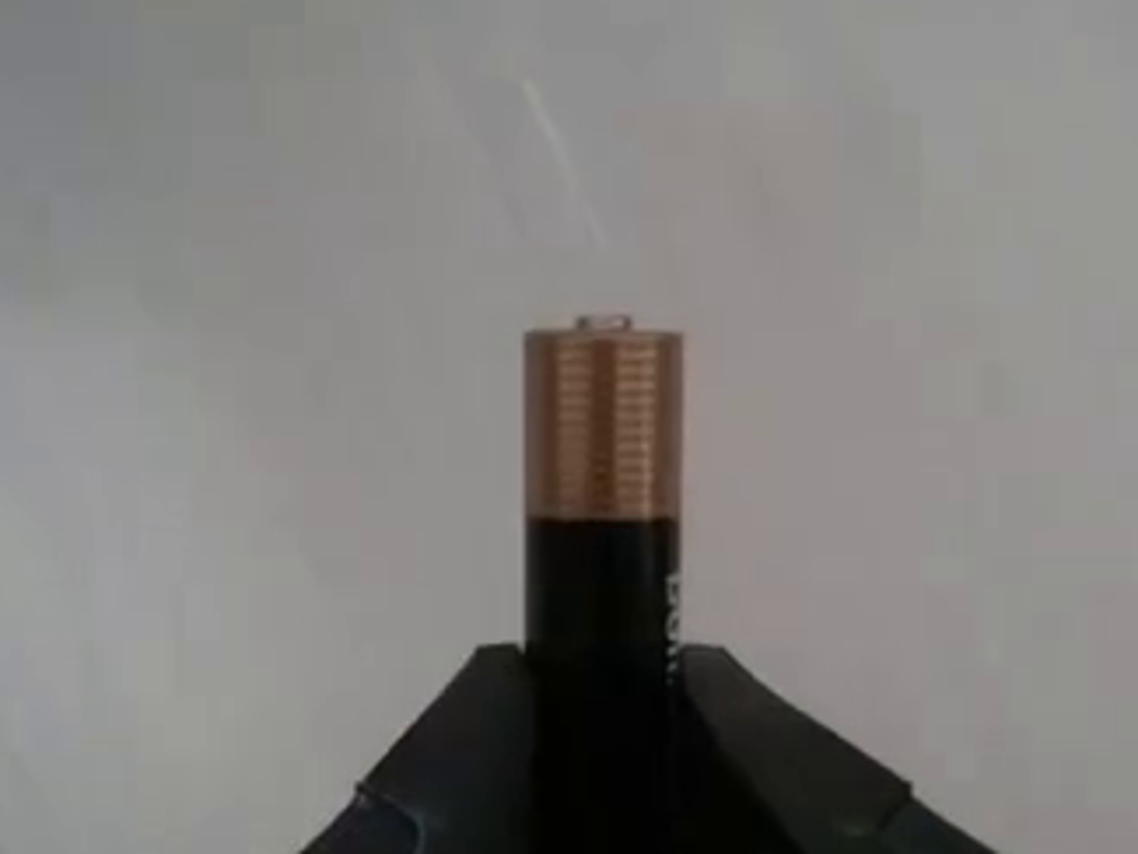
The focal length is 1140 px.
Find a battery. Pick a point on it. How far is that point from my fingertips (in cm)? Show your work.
Where the fingertips would meet: pixel (592, 687), depth ≈ 10.9 cm
Battery: pixel (600, 365), depth ≈ 9.7 cm
Ahead = object depth - fingertip depth = 9.7 - 10.9 = -1.2 cm
Right of the fingertips ≈ 0.0 cm
Down from the fingertips ≈ -2.9 cm
Distance = √(ahead² + right² + down²) = √((-1.2)² + 0.0² + (-2.9)²) = 3.1 cm
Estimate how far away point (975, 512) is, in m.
0.166
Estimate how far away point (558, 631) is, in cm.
9.5
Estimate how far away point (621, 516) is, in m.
0.095
